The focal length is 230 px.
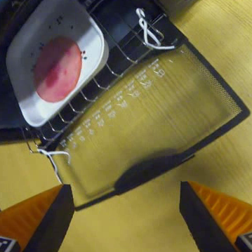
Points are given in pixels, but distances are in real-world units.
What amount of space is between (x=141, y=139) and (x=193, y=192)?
0.558ft

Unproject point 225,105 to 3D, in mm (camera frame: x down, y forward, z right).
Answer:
(-24, 249, 116)

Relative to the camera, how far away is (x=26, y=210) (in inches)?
4.61

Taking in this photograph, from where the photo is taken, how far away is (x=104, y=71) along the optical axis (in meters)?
0.254

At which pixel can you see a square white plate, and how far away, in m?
(85, 33), 0.229 m

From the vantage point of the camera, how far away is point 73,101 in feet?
0.909

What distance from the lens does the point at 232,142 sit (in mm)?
257

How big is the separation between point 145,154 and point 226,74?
0.156 meters

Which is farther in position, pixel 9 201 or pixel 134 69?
pixel 9 201

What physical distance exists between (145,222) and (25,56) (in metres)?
0.332

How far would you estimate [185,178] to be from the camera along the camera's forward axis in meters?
0.290

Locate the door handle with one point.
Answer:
(151, 168)

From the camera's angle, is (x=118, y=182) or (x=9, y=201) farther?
(x=9, y=201)

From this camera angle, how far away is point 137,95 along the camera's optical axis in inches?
11.79

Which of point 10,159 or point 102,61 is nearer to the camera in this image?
point 102,61

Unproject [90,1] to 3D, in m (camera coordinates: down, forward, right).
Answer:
(-0.172, 0.240, -0.045)

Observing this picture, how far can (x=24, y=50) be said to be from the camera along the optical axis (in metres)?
0.286

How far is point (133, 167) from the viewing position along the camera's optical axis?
31.6 centimetres

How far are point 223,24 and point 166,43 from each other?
86 millimetres
